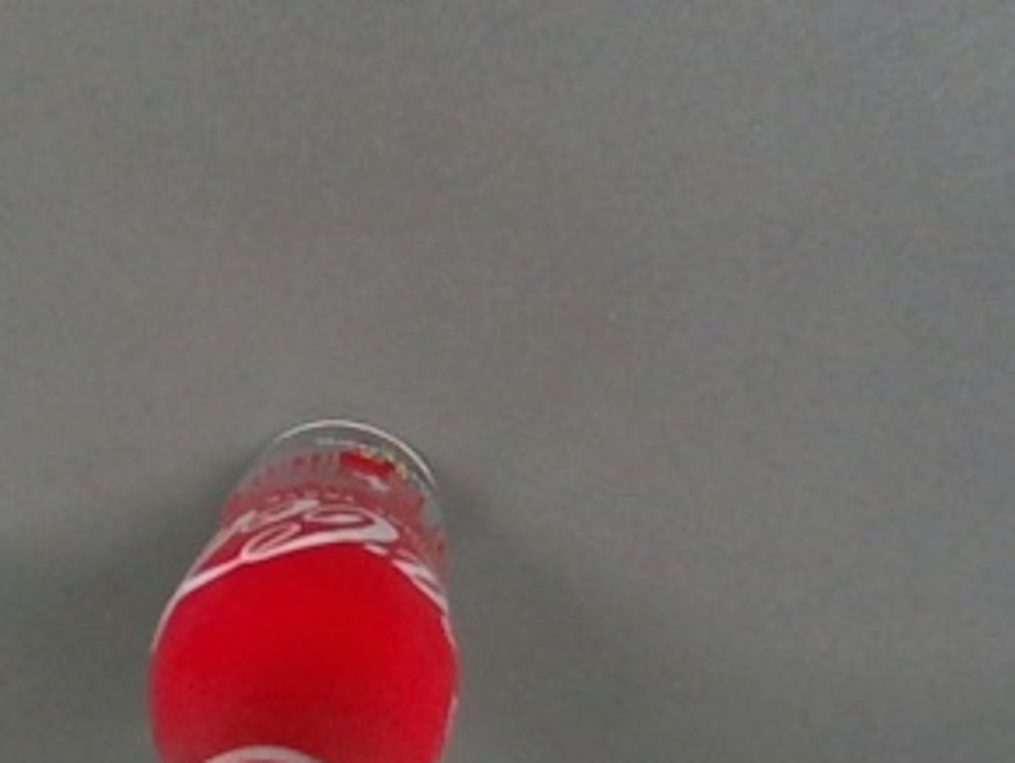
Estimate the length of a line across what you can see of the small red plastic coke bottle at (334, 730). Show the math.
True span ~ 4.7 cm
Endpoints: (151, 717), (444, 739)
Span in the image = sqrt((444 - 151)**2 + (739 - 717)**2) = 294 px
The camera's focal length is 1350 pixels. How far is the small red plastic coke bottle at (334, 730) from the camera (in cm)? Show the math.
Depth = focal length * true span / span in the image = 1350 * 4.7 / 294 = 21.6 cm
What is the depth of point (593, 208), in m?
0.319
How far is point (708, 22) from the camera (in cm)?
31.1
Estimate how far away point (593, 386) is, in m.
0.326
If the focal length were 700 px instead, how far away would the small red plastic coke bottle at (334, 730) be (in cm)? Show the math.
Depth = focal length * true span / span in the image = 700 * 4.7 / 294 = 11.2 cm
